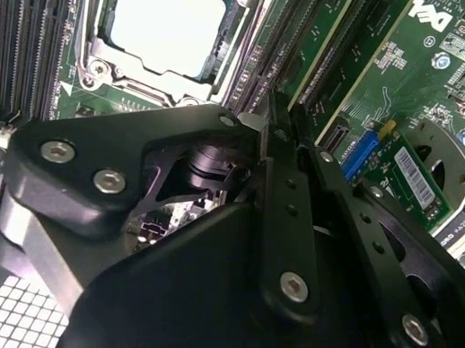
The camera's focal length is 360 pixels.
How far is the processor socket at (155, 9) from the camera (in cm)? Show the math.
True size ≈ 7.7 cm
Endpoints: (86, 1), (262, 23)
Size in the image = sqrt((262 - 86)^2 + (23 - 1)^2) = 177 px
Distance = focal length * true size / size in the image = 360 * 7.7 / 177 = 15.7 cm
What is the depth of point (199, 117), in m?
0.109
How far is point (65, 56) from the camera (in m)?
0.170
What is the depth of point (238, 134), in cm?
11.5
